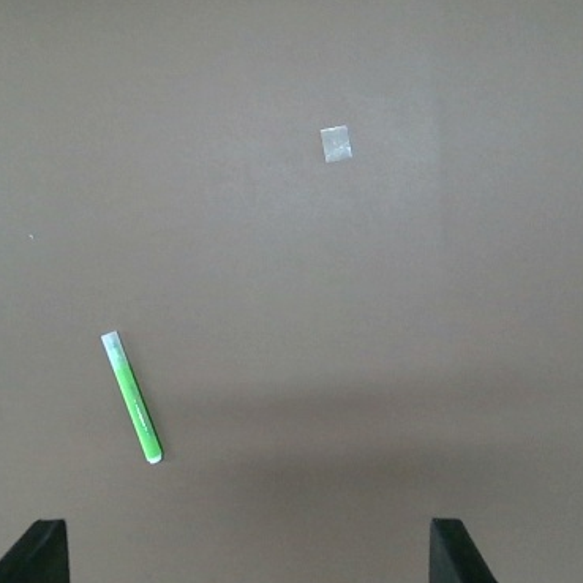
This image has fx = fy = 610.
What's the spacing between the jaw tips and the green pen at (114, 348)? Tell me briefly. About 0.442 m from the green pen.
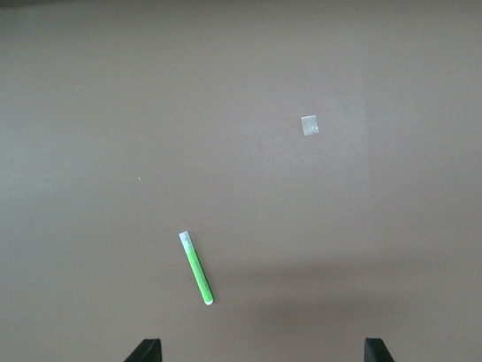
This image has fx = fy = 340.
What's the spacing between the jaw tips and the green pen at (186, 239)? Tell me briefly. About 0.444 m from the green pen.
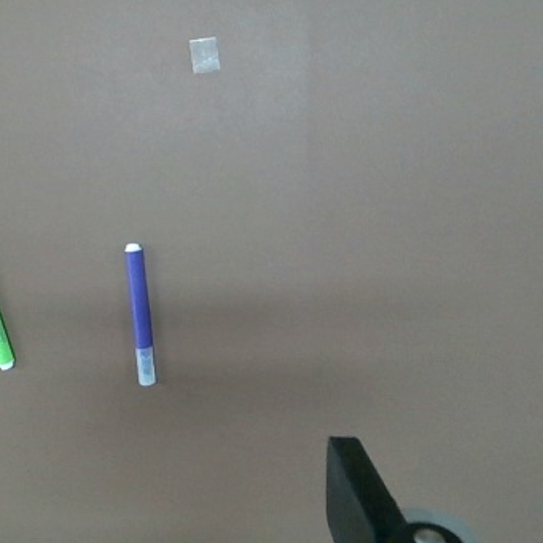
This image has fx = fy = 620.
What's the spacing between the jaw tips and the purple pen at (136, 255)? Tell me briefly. About 0.400 m from the purple pen at (136, 255).
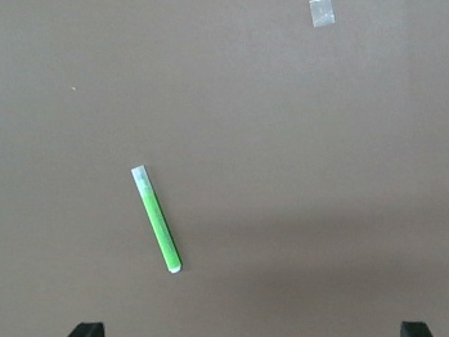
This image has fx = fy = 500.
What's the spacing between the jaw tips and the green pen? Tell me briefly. About 0.442 m from the green pen.
